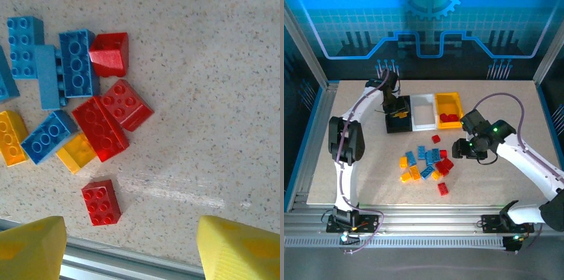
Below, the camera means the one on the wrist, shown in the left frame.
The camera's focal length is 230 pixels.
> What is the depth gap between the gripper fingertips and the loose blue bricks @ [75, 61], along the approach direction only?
17.6 centimeters more.
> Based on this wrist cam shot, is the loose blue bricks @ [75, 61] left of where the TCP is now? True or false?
true
